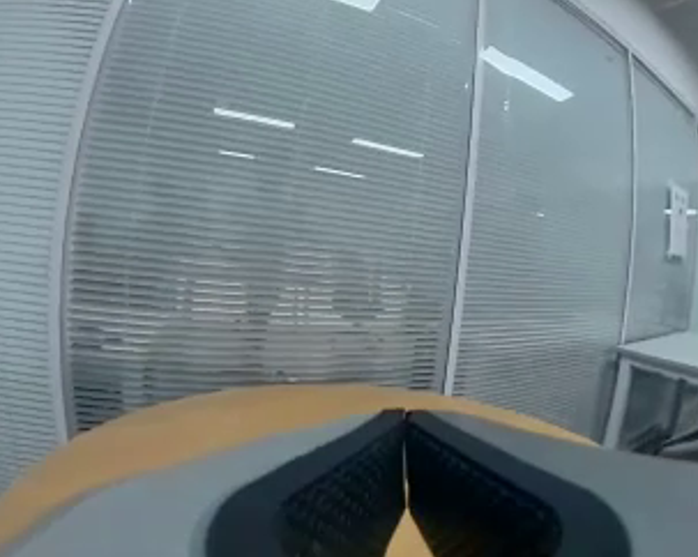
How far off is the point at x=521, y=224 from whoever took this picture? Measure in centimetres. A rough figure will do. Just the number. 116
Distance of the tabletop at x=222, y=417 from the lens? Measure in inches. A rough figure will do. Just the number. 27
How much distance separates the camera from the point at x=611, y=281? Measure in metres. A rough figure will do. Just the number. 1.41
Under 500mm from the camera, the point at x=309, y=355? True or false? false
